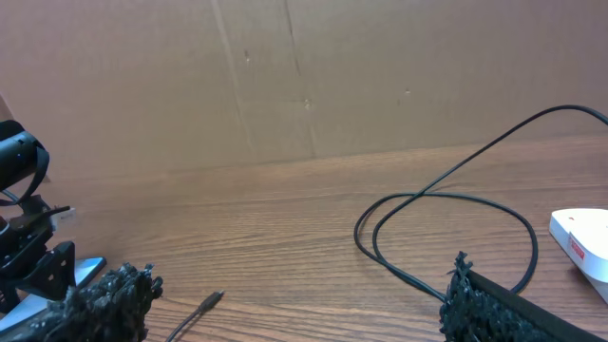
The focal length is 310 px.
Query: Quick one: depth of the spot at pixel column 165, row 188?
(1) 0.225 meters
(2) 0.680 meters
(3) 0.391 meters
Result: 2
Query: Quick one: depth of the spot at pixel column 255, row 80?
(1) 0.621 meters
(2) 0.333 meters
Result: 1
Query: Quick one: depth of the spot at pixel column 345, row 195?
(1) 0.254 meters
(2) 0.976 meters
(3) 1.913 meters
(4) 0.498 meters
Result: 4
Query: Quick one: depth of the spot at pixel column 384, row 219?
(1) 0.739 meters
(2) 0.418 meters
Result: 2
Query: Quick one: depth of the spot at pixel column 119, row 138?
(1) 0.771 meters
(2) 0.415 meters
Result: 1
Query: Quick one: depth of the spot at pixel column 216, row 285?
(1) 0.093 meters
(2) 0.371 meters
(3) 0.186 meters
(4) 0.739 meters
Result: 2
